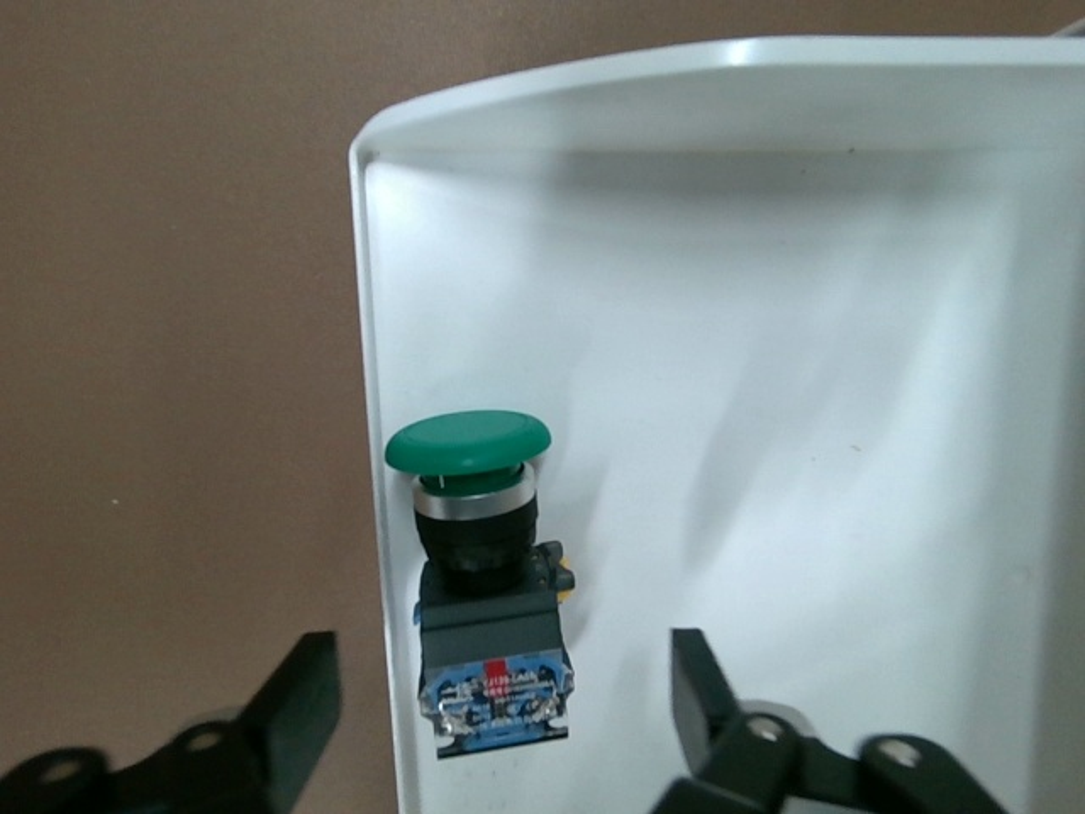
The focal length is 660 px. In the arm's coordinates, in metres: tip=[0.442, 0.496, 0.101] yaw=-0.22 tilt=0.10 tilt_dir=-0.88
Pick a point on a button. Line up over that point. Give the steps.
Button: at (484, 577)
Going straight down, the gripper lands at: (501, 617)
Gap right in the picture: about -0.004 m
Gap up in the picture: about 0.009 m
Picture right, in the arm's axes = (cos(yaw), sin(yaw)) = (cos(-0.22), sin(-0.22)) = (0.976, -0.218)
Picture up, in the arm's axes = (-sin(yaw), cos(yaw)) = (0.218, 0.976)
Move = gap right * picture right + gap up * picture up = -0.004 * (0.976, -0.218) + 0.009 * (0.218, 0.976) = (-0.002, 0.010) m
Target = tip + move = (0.442, 0.496) + (-0.002, 0.010) = (0.440, 0.506) m
Length of the move = sqrt((-0.002)^2 + 0.010^2) = 0.010 m
Lined up to begin with (within 0.02 m)? 0.010 < 0.02, so yes
